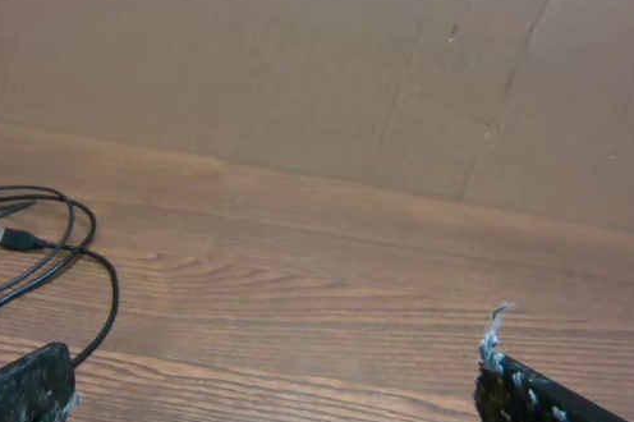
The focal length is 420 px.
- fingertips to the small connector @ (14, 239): 35.4 centimeters
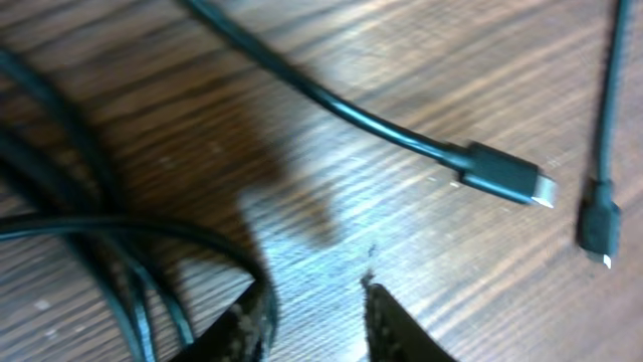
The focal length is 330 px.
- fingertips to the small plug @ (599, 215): 12.3 centimeters
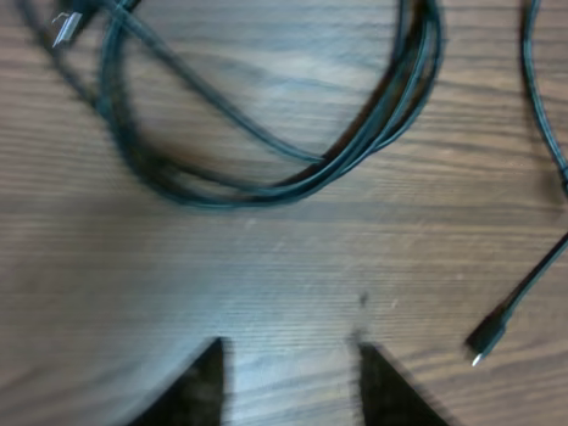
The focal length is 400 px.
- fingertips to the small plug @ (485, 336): 19.9 centimeters
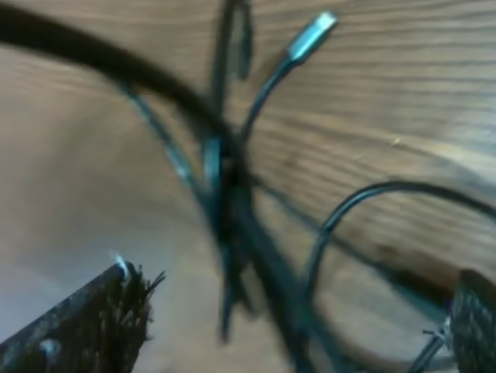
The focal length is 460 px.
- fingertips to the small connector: 16.6 centimeters
